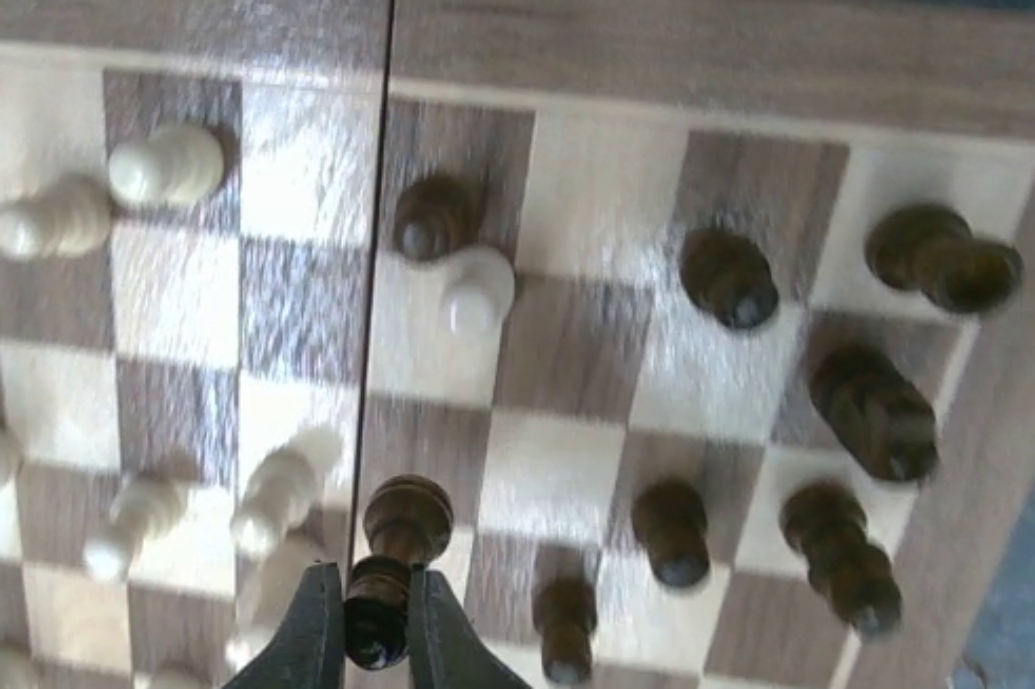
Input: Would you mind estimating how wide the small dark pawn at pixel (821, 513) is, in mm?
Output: Roughly 14 mm.
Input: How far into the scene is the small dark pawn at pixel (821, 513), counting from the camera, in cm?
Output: Roughly 19.0 cm.
